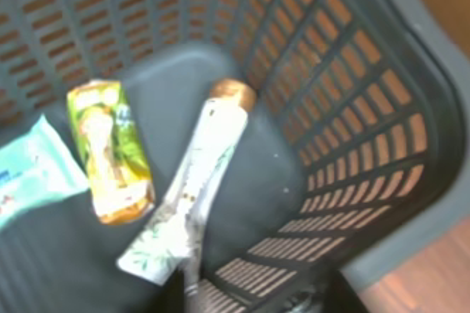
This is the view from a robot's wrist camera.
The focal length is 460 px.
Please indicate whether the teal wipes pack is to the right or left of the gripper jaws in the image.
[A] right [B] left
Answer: [B] left
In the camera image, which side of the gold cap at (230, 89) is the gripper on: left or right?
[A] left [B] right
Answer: [B] right
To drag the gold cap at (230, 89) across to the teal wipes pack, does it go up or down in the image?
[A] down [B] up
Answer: [A] down
